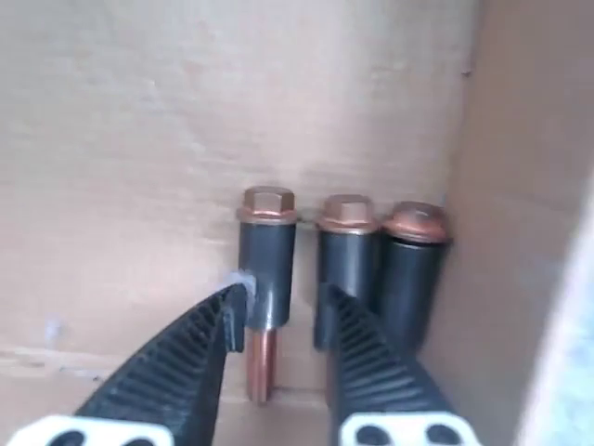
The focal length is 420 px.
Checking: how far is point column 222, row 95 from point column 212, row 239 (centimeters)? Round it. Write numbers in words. Five centimetres
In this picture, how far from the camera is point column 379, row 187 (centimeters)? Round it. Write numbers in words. Fourteen centimetres
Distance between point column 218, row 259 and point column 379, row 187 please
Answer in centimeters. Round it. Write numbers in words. Six centimetres
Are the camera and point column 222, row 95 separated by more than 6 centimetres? Yes
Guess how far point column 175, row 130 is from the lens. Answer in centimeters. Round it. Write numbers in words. Fifteen centimetres
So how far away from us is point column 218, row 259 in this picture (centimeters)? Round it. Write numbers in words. Fifteen centimetres
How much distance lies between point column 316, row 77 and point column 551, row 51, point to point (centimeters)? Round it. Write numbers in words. Seven centimetres
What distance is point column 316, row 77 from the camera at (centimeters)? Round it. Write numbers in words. Fourteen centimetres
